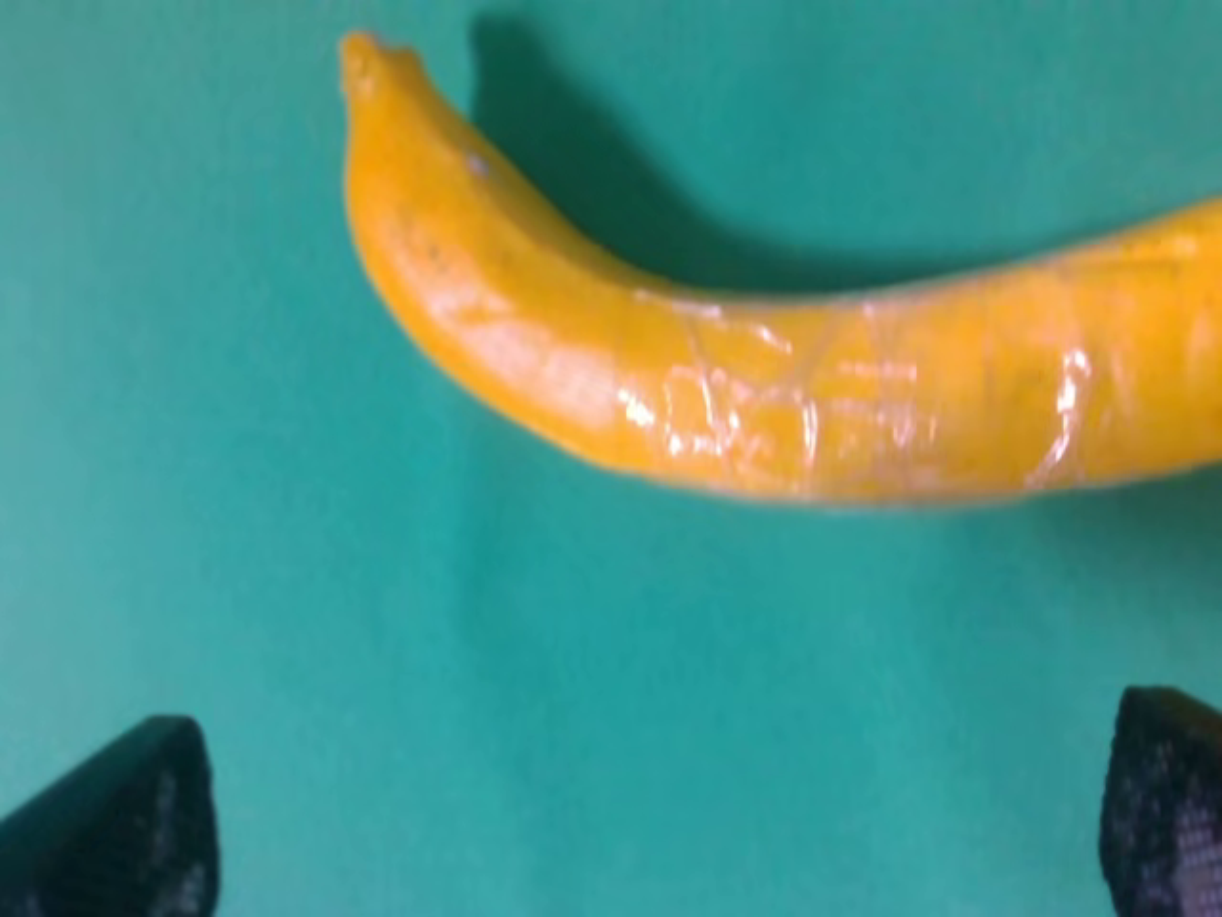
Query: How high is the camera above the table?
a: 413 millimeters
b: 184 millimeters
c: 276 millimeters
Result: b: 184 millimeters
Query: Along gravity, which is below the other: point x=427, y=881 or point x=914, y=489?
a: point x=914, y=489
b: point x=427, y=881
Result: b: point x=427, y=881
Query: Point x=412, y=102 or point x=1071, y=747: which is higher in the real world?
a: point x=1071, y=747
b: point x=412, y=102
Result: b: point x=412, y=102
